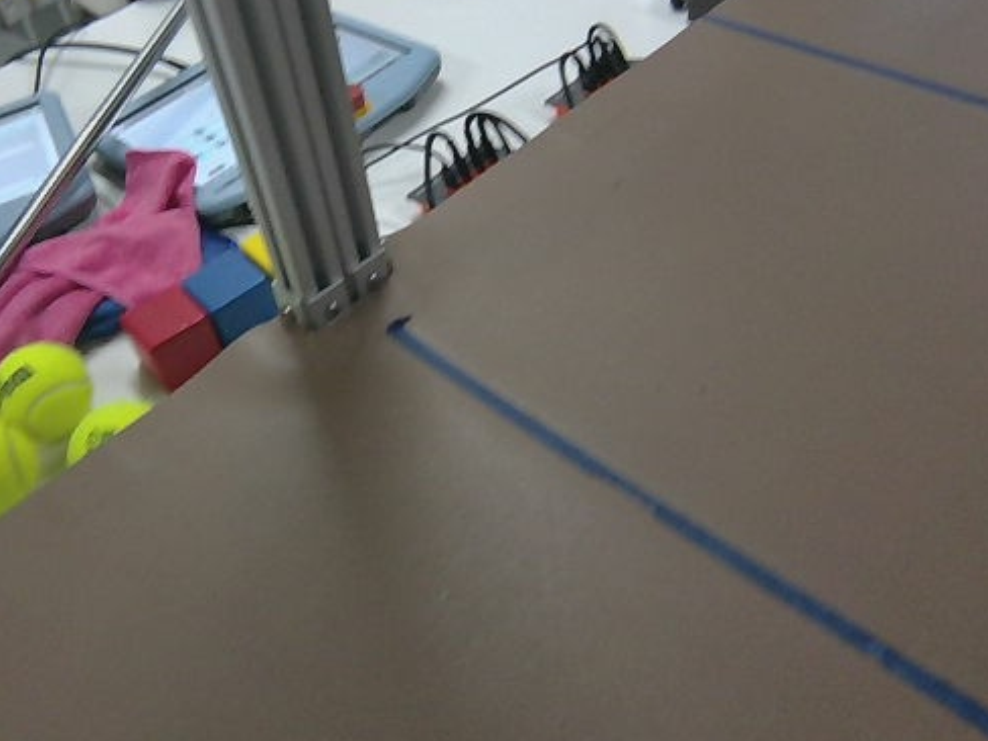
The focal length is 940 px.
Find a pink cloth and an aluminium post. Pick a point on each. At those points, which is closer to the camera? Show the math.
Pink cloth: pixel (81, 274), depth ≈ 71.7 cm
Aluminium post: pixel (254, 41), depth ≈ 43.7 cm
Depths: 43.7 < 71.7
Answer: aluminium post
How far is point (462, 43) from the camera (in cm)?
97.4
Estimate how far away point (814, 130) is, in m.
0.61
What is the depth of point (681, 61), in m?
0.70
